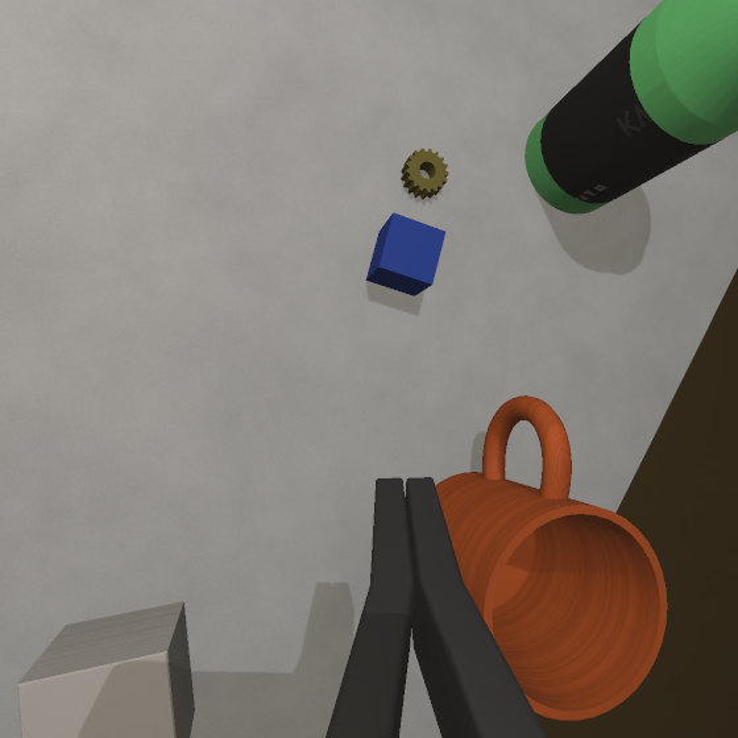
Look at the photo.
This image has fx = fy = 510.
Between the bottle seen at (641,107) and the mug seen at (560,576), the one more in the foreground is the bottle.
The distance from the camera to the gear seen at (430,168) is 0.25 m.
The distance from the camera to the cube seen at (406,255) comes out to 0.22 m.
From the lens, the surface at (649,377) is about 0.27 m away.
